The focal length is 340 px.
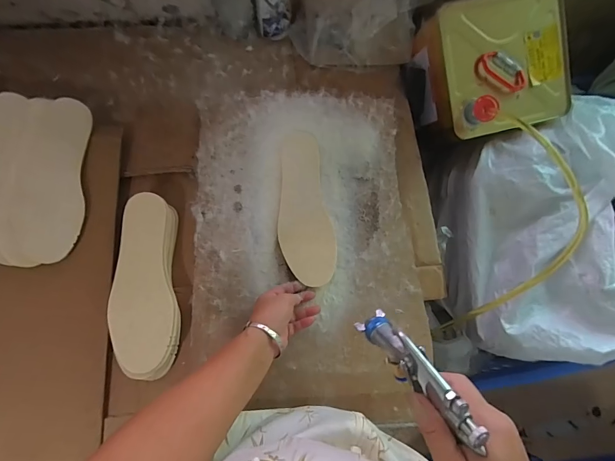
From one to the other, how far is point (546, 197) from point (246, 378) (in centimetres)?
57.3

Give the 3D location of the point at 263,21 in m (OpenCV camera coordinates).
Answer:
(-0.090, -0.424, 0.688)

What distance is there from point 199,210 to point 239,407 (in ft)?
1.049

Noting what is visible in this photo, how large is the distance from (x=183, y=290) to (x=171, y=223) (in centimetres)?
11.3

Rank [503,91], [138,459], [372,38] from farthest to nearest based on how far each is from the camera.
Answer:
[372,38], [503,91], [138,459]

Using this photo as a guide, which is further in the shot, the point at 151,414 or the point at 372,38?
the point at 372,38

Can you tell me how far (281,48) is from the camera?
2.300 feet

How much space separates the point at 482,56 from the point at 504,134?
0.488 feet

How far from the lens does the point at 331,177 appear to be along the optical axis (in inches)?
23.30

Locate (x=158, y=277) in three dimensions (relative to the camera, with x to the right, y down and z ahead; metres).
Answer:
(-0.232, 0.073, 0.528)

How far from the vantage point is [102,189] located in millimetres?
566

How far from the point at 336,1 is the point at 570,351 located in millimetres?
769

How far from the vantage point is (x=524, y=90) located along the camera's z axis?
0.632m

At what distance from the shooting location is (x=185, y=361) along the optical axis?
52.9 cm

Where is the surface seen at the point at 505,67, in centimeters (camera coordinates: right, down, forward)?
(36.1, -29.8, 61.7)

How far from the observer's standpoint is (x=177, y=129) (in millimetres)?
612

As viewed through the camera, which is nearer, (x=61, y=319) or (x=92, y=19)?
(x=61, y=319)

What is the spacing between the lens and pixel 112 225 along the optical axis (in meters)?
0.563

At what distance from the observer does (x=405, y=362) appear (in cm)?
27.2

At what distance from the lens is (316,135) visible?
60.5cm

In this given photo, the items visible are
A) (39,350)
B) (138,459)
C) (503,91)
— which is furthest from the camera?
(503,91)

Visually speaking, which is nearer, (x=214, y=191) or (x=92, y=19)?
(x=214, y=191)

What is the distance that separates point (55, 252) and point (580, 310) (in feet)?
2.775
